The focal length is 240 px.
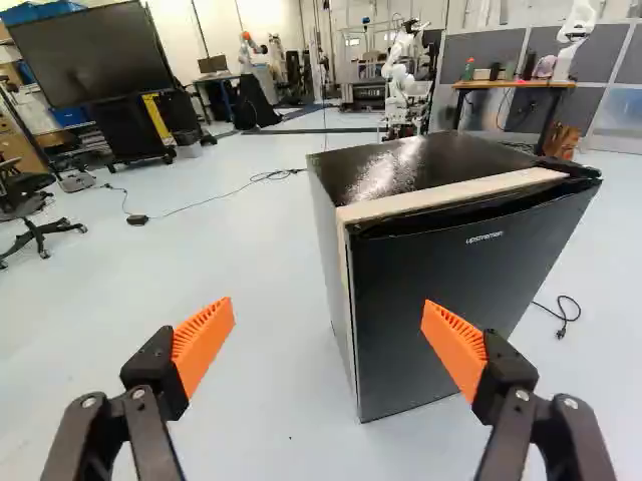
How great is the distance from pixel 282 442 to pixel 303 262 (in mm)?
956

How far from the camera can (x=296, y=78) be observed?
23.697ft

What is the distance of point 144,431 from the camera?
87 mm

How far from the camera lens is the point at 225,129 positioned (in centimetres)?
578.4

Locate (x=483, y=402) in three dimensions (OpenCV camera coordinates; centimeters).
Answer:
(7.3, 7.2, 11.3)

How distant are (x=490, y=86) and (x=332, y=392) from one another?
315.9 cm

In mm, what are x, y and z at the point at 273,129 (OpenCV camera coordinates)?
(-1288, -2736, 5402)

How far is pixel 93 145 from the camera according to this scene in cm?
419.1

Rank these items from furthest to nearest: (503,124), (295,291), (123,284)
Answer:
1. (503,124)
2. (123,284)
3. (295,291)

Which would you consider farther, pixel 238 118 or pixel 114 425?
pixel 238 118

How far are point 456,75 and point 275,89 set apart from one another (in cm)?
610.4

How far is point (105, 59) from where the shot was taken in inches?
105.68

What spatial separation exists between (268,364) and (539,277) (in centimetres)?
97.8

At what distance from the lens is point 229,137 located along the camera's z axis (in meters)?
5.176

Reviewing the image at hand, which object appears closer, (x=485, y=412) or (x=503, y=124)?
(x=485, y=412)

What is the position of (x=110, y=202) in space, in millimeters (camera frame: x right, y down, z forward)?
(-2567, -560, 2764)

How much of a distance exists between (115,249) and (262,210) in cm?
120.2

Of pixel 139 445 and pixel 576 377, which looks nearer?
pixel 139 445

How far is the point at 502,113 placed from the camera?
287.0 centimetres

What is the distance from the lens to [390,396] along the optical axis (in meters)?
0.733

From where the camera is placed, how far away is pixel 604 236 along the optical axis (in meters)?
1.493

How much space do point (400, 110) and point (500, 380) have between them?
10.132ft

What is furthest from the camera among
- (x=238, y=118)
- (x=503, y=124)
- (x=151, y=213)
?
(x=238, y=118)
